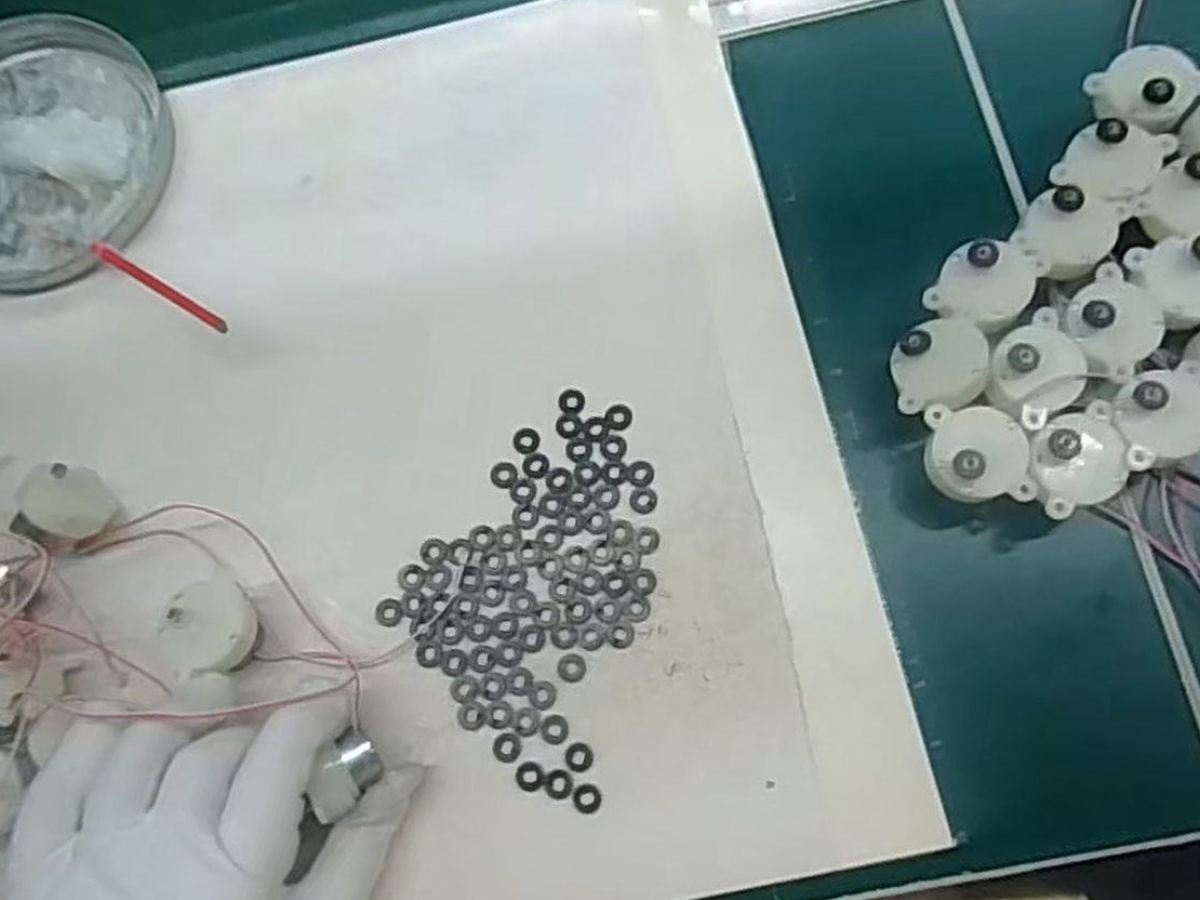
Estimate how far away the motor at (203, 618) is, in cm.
31.5
